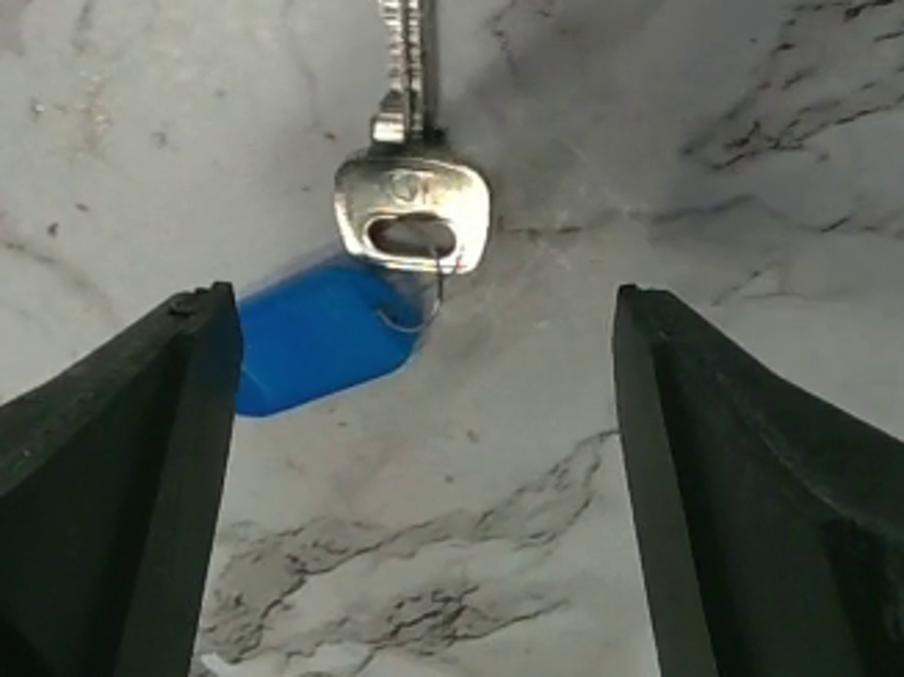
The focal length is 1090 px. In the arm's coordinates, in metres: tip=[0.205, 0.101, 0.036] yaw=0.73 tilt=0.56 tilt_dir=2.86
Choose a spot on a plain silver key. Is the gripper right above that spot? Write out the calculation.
Plain silver key: at (410, 205)
Spot straight below the gripper: (478, 242)
Offset right in the image ≈ -0.012 m
Offset up in the image ≈ 0.005 m
Image right, in the arm's axes = (cos(yaw), sin(yaw)) = (cos(0.73), sin(0.73)) = (0.745, 0.667)
Image up, in the arm's axes = (-sin(yaw), cos(yaw)) = (-0.667, 0.745)
Move = offset right × image right + offset up × image up = -0.012 × (0.745, 0.667) + 0.005 × (-0.667, 0.745) = (-0.012, -0.004) m
New position = tip + move = (0.205, 0.101) + (-0.012, -0.004) = (0.193, 0.097) m
Distance to move = √((-0.012)² + (-0.004)²) = 0.013 m
Lined up (within 0.02 m)? 0.013 < 0.02, so yes
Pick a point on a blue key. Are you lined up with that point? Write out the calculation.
Blue key: at (335, 324)
Spot straight below the gripper: (478, 242)
Offset right in the image ≈ -0.023 m
Offset up in the image ≈ -0.015 m
Image right, in the arm's axes = (cos(yaw), sin(yaw)) = (cos(0.73), sin(0.73)) = (0.745, 0.667)
Image up, in the arm's axes = (-sin(yaw), cos(yaw)) = (-0.667, 0.745)
Move = offset right × image right + offset up × image up = -0.023 × (0.745, 0.667) + (-0.015) × (-0.667, 0.745) = (-0.007, -0.027) m
New position = tip + move = (0.205, 0.101) + (-0.007, -0.027) = (0.198, 0.074) m
Distance to move = √((-0.007)² + (-0.027)²) = 0.028 m
Lined up (within 0.02 m)? 0.028 ≥ 0.02, so no
